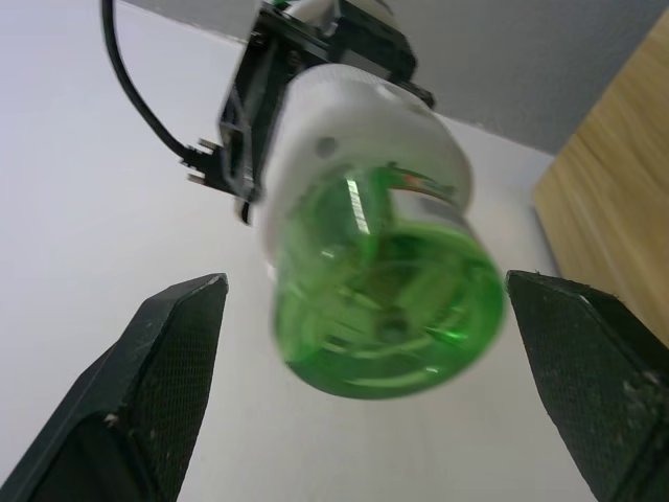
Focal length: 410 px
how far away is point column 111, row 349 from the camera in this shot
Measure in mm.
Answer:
66 mm
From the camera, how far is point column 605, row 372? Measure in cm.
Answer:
6.7 cm
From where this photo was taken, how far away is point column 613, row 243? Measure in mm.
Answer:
347 mm
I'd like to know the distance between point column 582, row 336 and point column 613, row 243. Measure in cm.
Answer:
33.5 cm
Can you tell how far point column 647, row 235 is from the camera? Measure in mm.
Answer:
312 mm
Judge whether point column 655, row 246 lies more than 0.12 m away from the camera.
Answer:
yep
